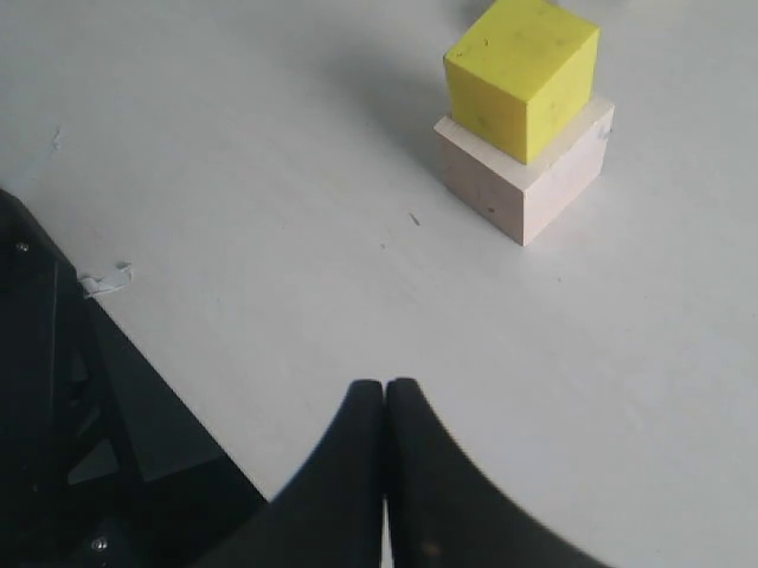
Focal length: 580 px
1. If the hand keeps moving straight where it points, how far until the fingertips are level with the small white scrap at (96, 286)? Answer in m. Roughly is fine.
About 0.35 m along the axis.
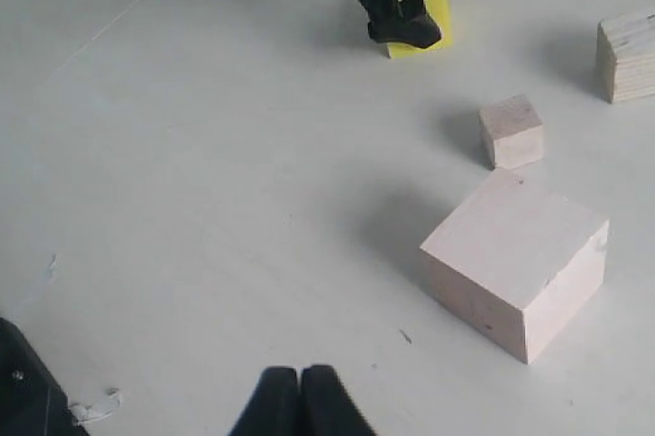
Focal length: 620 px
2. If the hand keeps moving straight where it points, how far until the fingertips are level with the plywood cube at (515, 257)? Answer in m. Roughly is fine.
About 0.25 m along the axis.
